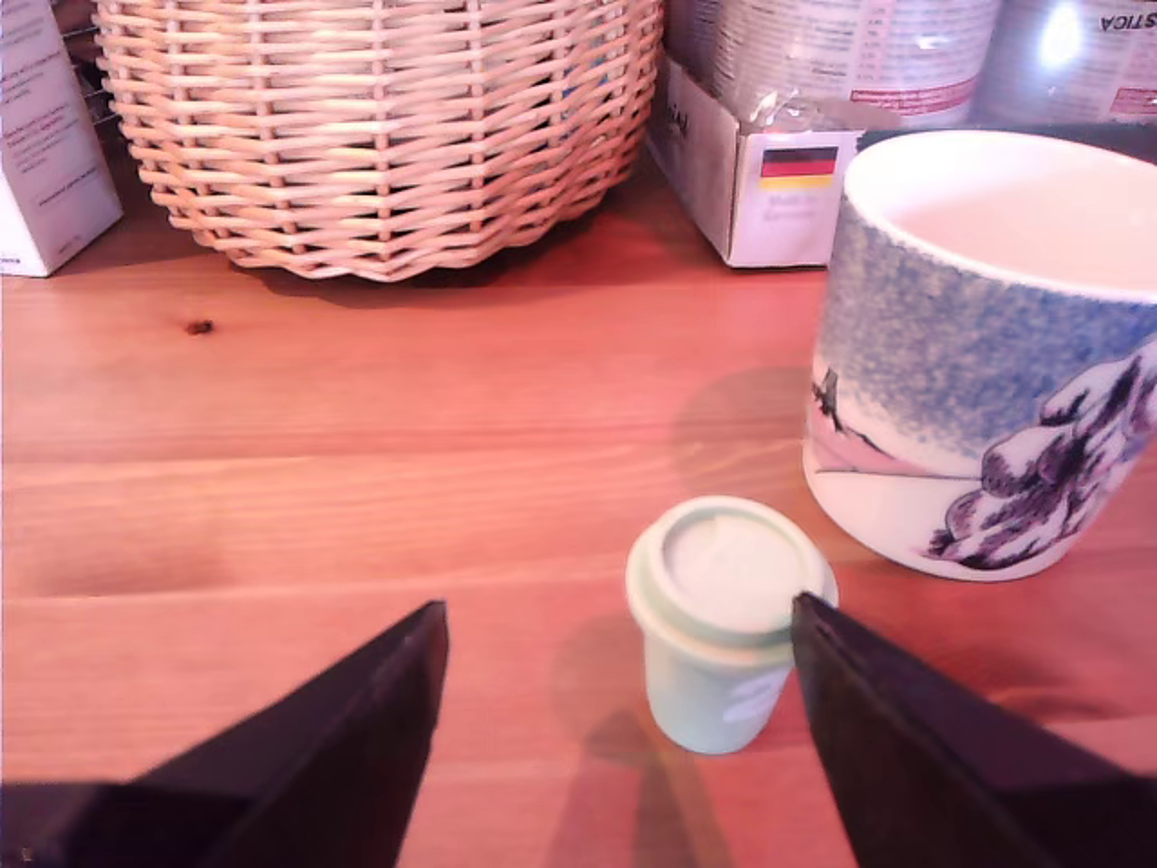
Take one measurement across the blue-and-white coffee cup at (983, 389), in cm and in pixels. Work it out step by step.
Actual size: about 10.9 cm
Edges: (968, 579), (1004, 132)
Size in the image = sqrt((1004 - 968)^2 + (579 - 132)^2) = 448 px
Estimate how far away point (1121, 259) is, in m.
0.195
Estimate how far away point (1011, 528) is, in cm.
18.2
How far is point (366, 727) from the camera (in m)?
0.099
